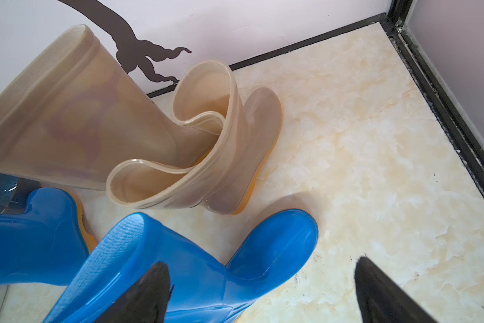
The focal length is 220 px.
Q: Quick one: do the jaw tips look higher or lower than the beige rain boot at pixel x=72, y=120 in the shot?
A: lower
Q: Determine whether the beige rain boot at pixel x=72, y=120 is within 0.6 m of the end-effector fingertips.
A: yep
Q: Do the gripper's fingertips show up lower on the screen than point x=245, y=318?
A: nope
